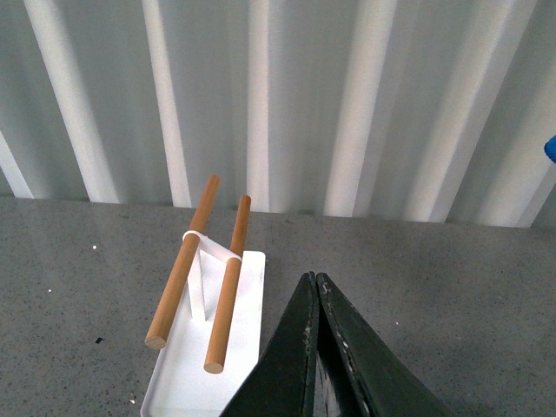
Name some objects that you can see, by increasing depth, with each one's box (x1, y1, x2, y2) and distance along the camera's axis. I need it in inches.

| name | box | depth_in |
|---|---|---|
| wooden rod | [145, 175, 220, 349] | 9.3 |
| wooden rod | [204, 195, 251, 374] | 10.2 |
| white plastic stand | [141, 231, 266, 417] | 14.0 |

